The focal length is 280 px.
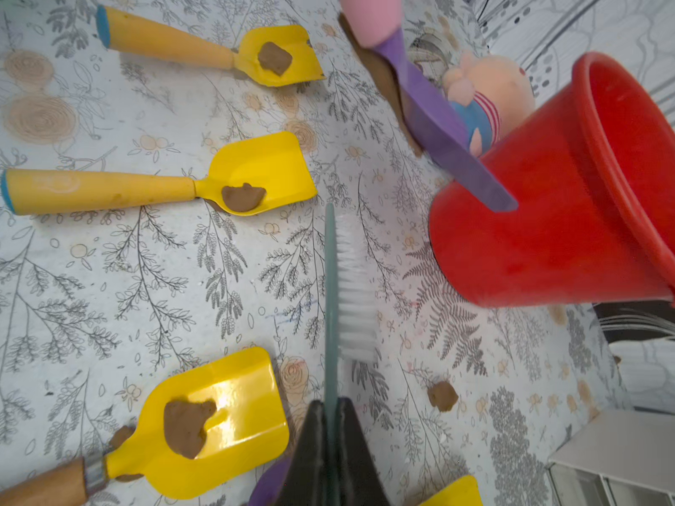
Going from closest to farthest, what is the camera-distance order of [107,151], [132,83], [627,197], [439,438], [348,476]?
[348,476], [627,197], [107,151], [132,83], [439,438]

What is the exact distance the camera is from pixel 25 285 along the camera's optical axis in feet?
0.557

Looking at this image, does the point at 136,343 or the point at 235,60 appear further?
the point at 235,60

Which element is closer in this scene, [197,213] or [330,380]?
[330,380]

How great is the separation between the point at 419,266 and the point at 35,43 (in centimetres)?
38.2

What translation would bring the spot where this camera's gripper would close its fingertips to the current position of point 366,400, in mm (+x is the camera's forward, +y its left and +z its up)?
(158, -27, -72)

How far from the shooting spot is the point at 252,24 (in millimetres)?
316

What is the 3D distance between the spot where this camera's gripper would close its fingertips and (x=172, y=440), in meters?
0.142

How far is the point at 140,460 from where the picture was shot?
16.6 centimetres

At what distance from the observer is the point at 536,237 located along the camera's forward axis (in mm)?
237

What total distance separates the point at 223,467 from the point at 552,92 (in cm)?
72.1

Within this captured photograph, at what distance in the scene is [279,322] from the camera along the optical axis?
23.7 cm

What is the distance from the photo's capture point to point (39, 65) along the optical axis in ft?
0.678

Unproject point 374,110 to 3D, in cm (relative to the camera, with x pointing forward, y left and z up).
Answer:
(37.1, -4.8, 17.3)

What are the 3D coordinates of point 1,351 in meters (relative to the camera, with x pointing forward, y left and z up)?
(0.158, 0.193, -0.053)

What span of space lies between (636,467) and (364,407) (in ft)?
0.951

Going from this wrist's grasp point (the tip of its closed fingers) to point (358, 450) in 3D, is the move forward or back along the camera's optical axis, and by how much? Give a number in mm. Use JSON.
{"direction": "back", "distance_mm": 24}

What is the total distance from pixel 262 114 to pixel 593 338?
57.3cm

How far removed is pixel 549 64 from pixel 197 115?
0.632 metres

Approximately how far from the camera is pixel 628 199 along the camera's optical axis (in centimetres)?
17.8

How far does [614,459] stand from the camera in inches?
12.22

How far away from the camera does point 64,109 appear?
0.207 m

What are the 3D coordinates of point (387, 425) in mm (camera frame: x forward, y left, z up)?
(256, -45, -145)

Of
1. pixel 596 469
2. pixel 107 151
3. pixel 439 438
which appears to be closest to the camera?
pixel 107 151

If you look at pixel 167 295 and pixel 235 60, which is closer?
pixel 167 295

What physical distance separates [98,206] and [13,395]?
0.111m

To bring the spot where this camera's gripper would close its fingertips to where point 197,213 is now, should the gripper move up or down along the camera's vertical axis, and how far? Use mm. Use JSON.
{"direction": "up", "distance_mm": 81}
